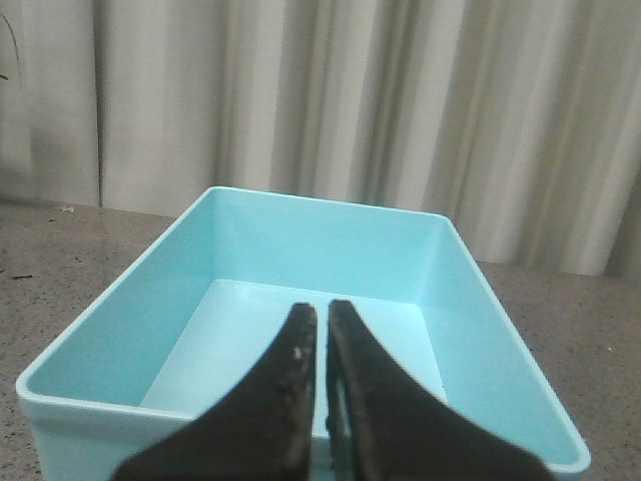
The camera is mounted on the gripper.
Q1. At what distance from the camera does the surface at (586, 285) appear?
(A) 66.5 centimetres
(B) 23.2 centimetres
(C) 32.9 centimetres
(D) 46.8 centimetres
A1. A

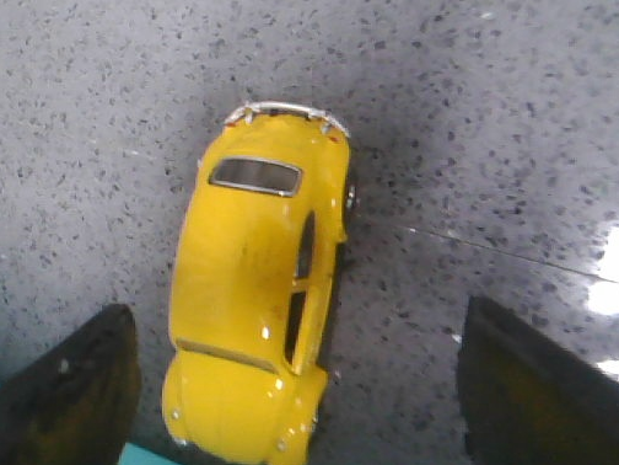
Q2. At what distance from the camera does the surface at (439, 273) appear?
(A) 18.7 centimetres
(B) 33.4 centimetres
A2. A

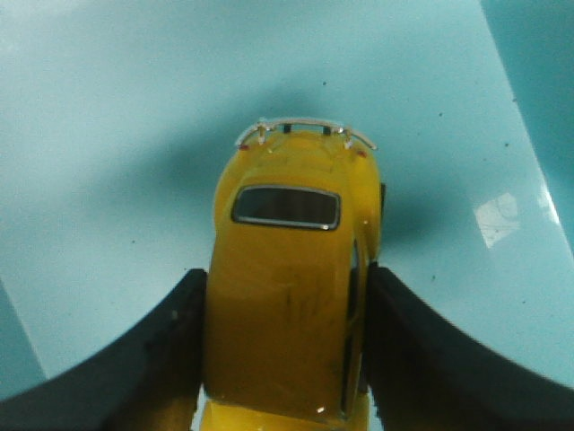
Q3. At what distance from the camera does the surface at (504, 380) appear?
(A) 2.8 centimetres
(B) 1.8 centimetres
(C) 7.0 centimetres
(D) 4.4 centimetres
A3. C

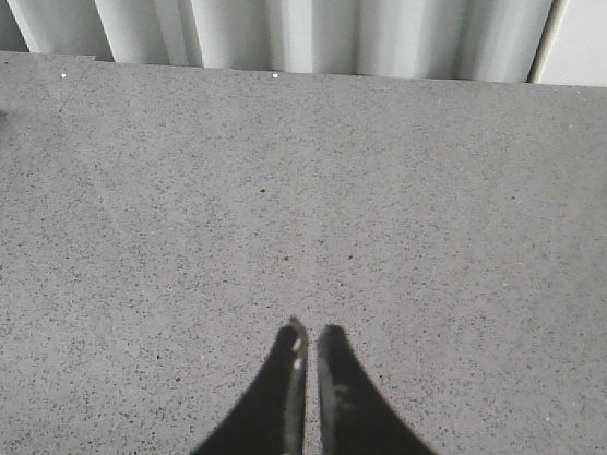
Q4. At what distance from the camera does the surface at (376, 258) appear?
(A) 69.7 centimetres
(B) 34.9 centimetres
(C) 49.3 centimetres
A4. C

